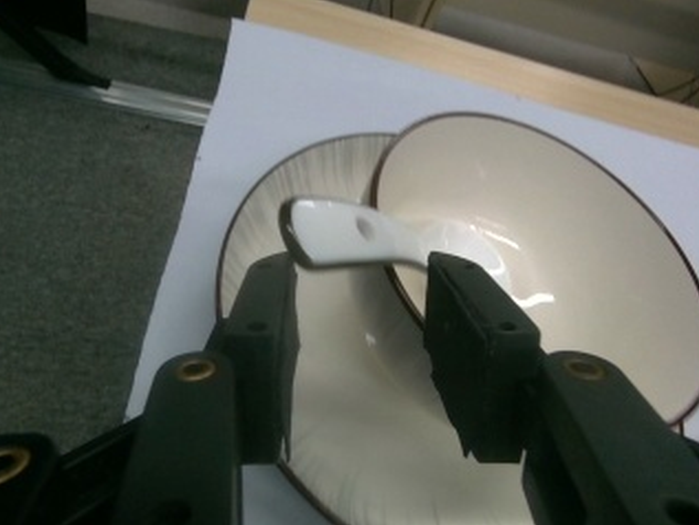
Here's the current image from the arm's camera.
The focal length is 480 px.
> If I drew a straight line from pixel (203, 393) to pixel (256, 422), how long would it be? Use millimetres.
14
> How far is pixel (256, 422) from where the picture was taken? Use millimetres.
74
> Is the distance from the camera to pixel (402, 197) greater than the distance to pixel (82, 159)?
nope
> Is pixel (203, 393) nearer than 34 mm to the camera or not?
nope
